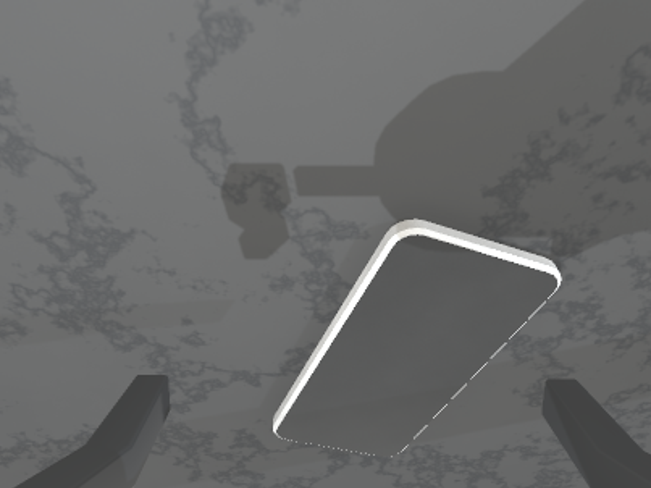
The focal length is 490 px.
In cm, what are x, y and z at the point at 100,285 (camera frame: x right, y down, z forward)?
(-9.3, 1.6, 20.6)

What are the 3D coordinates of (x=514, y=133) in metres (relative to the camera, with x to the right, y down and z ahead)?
(0.064, -0.038, 0.162)

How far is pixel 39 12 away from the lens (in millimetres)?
131

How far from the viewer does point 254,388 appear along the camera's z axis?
0.851 ft

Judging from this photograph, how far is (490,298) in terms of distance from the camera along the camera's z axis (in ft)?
0.672

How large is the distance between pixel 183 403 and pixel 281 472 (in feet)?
0.302

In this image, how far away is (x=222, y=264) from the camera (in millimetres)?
200

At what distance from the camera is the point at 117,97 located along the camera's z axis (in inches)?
5.89

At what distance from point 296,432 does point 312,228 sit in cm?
13.5

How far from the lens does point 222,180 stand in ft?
0.564

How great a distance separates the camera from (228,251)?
0.195 m

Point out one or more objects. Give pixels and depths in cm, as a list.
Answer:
- phone (412,336): 22.1 cm

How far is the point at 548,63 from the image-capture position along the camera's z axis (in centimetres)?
14.5
